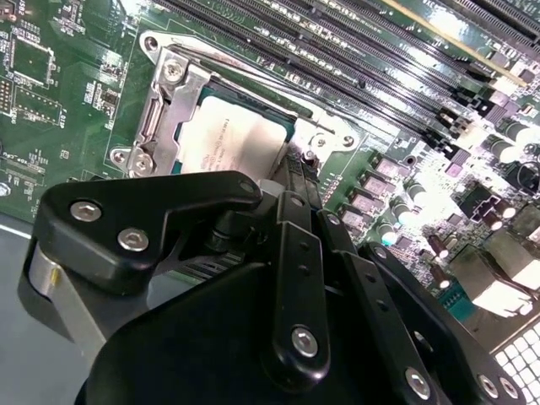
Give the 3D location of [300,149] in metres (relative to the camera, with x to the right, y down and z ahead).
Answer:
(0.015, -0.023, 0.153)

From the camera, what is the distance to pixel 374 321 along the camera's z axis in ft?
0.249

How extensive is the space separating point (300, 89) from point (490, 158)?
0.316 ft

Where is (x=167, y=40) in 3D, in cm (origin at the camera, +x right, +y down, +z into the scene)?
(-4.1, -6.5, 13.5)

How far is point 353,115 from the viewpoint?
14.7cm

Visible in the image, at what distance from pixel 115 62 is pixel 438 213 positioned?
0.556 ft

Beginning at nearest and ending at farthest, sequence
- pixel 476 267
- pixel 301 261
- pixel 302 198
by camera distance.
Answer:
1. pixel 301 261
2. pixel 302 198
3. pixel 476 267

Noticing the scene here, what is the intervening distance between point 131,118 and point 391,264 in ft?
0.416

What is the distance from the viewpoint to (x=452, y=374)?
82mm

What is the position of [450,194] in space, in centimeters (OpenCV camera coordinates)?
(9.1, -0.3, 16.7)

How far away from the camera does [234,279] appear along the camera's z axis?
7.9cm

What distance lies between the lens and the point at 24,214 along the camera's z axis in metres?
0.182

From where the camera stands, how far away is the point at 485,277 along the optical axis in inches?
6.42

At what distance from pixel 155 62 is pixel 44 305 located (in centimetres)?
10.3

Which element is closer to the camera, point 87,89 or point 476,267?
point 87,89

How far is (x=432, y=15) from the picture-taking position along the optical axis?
126 mm

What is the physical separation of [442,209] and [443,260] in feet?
0.112

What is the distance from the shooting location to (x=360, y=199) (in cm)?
16.2

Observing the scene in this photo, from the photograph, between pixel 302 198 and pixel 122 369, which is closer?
pixel 122 369

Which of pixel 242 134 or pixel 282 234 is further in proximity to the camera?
pixel 242 134

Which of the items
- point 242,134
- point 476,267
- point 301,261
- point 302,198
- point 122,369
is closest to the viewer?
point 122,369

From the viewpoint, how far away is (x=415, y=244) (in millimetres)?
183

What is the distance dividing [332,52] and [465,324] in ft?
0.548
